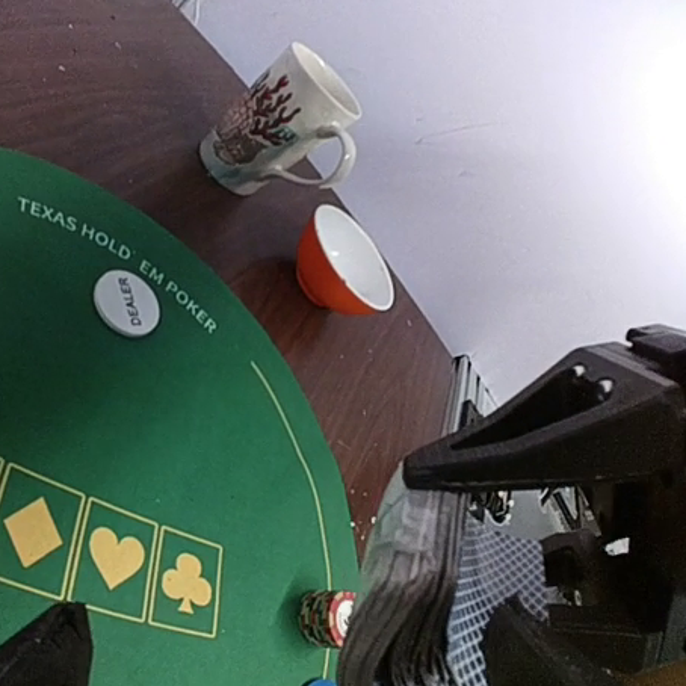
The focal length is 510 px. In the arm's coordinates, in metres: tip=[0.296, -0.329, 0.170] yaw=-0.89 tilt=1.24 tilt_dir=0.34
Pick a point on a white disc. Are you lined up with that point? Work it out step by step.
White disc: at (126, 302)
Going straight down, the gripper lands at: (40, 654)
Gap right in the picture ≈ -0.001 m
Gap up in the picture ≈ 0.209 m
Picture right, in the arm's axes = (cos(yaw), sin(yaw)) = (cos(-0.89), sin(-0.89)) = (0.629, -0.777)
Picture up, in the arm's axes = (-sin(yaw), cos(yaw)) = (0.777, 0.629)
Move = gap right * picture right + gap up * picture up = -0.001 * (0.629, -0.777) + 0.209 * (0.777, 0.629) = (0.162, 0.132) m
Target = tip + move = (0.296, -0.329) + (0.162, 0.132) = (0.458, -0.197) m
Distance to move = sqrt(0.162^2 + 0.132^2) = 0.209 m
Lined up (within 0.02 m)? 0.209 >= 0.02, so no
